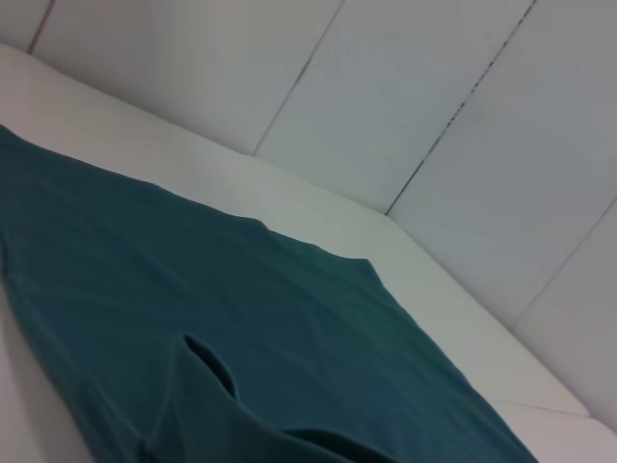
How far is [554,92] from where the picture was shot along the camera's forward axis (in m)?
1.110

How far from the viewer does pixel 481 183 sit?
1.173 metres

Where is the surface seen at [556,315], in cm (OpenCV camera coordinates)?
(42.9, 13.6, 99.9)

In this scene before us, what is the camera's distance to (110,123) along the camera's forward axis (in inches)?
30.64

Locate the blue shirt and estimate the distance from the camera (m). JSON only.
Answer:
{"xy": [242, 319], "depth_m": 0.518}

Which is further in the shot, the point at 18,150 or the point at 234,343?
the point at 18,150

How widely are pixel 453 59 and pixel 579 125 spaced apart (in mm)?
273

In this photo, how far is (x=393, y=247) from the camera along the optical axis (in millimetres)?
1097

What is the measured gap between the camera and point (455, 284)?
1128mm

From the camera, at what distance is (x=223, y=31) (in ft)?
3.042

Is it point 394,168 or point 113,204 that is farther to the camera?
point 394,168

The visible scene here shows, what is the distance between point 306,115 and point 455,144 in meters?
0.357

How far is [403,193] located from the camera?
4.295ft

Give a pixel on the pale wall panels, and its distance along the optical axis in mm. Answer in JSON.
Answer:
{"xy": [434, 116], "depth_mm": 1231}

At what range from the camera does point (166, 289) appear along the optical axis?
0.490 metres

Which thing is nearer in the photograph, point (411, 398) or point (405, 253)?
point (411, 398)

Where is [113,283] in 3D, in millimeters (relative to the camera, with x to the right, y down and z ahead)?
(-145, 37, 453)

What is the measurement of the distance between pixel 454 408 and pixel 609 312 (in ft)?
1.547

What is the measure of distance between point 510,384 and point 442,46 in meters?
0.662
